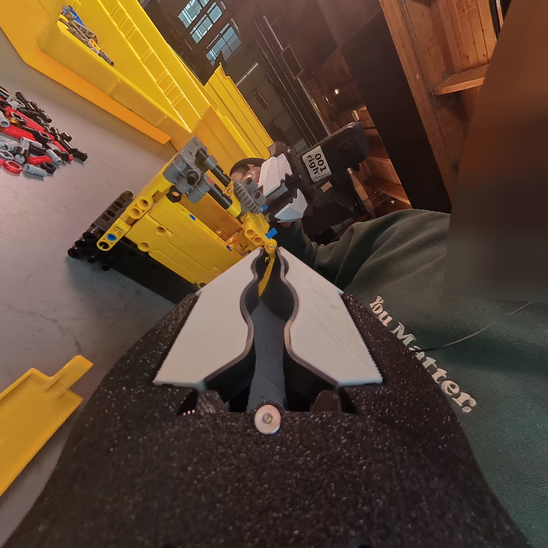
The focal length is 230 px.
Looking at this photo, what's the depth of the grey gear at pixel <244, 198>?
Its depth is about 6.4 inches.
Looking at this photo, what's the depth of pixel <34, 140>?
It's 6.6 inches away.
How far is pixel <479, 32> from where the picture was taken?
Roughly 101.7 inches from the viewpoint.
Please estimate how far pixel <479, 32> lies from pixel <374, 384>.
Approximately 171.9 inches.
